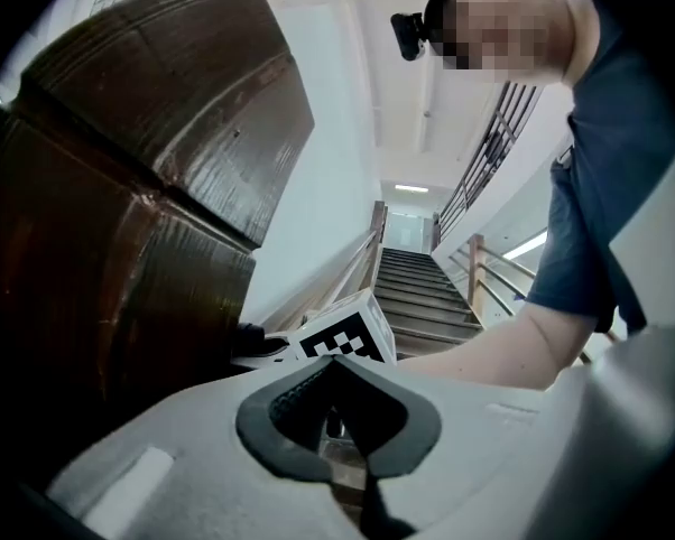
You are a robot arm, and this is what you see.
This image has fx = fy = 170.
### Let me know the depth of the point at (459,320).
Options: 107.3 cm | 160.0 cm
160.0 cm

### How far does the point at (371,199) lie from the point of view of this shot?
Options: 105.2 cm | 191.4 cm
191.4 cm

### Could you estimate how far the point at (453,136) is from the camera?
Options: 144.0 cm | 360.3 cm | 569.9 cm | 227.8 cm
360.3 cm

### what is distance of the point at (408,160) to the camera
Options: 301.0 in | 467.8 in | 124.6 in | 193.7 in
193.7 in

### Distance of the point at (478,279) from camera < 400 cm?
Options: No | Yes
Yes

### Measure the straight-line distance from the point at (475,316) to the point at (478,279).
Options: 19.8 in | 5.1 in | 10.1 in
19.8 in

